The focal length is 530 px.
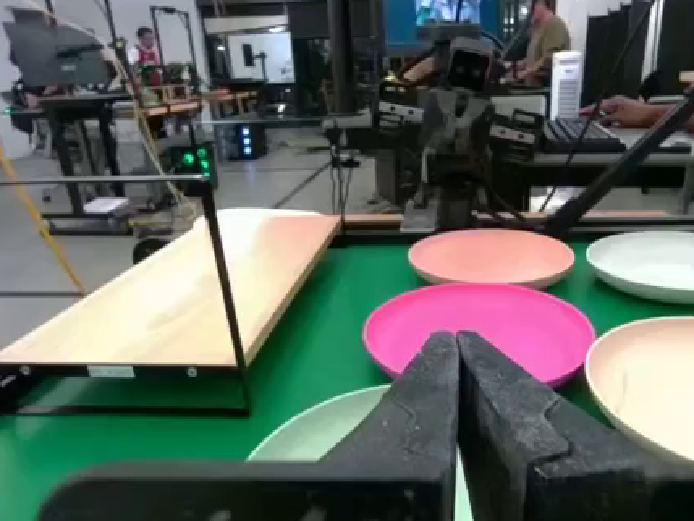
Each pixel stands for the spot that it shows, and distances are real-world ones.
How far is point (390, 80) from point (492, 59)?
11.3 cm

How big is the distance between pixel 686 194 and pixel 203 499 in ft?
3.73

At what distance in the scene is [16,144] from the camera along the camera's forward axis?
474.1 cm

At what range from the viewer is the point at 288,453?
317mm

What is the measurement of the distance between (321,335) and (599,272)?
0.30 m

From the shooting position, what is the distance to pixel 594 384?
13.24 inches

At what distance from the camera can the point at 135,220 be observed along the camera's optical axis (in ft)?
12.01

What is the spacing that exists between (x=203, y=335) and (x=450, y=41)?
427 millimetres

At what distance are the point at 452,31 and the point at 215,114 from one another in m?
4.08

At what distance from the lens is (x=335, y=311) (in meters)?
0.55

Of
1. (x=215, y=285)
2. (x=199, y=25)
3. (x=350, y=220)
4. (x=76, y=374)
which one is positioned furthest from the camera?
(x=199, y=25)

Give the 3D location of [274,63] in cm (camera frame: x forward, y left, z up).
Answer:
(438.6, 57.9, 159.9)

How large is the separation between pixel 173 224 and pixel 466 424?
3.77 meters

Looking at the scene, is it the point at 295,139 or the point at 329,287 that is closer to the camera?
the point at 329,287

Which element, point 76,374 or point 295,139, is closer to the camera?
point 76,374

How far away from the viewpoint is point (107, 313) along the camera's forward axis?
0.48m

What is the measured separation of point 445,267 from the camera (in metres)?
0.62

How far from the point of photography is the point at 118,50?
3763 millimetres

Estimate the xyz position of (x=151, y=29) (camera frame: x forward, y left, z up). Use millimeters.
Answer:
(4154, 1457, 1734)

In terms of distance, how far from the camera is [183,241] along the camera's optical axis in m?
0.67

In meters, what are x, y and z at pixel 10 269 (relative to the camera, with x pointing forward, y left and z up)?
(3.178, 1.886, -0.052)

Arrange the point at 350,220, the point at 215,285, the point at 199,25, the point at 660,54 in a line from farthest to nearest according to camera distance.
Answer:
1. the point at 199,25
2. the point at 660,54
3. the point at 350,220
4. the point at 215,285

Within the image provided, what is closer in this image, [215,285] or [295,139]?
[215,285]
